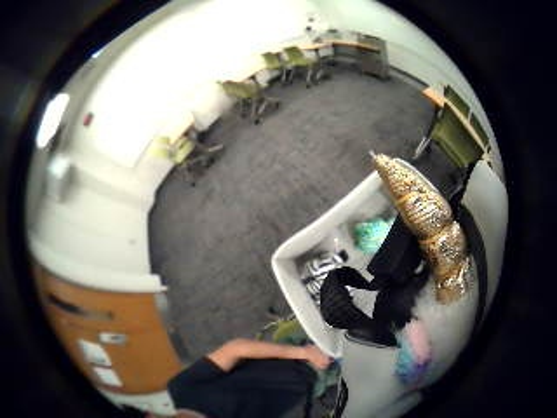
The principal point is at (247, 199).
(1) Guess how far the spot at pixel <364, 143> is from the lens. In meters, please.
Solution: 1.013 m.
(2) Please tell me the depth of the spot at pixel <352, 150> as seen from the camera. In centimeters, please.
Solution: About 106.3 cm from the camera.
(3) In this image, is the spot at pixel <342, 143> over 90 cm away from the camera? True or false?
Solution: True
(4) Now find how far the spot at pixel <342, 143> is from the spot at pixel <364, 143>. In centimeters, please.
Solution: It's about 24.5 cm.
